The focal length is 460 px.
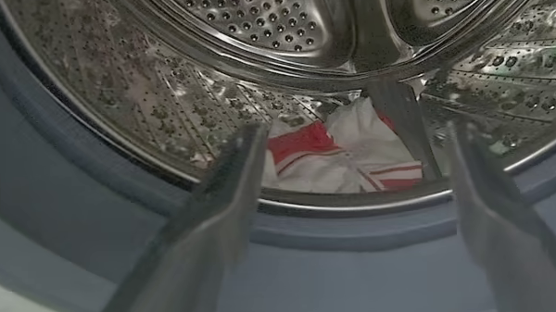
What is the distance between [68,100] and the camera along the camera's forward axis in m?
0.23

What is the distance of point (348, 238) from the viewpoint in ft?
0.87

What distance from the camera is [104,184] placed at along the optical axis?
0.22 metres

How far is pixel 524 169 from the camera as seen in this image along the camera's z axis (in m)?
0.25

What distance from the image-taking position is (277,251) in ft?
0.84

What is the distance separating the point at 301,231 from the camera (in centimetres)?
26.9

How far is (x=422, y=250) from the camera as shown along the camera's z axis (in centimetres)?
25.2
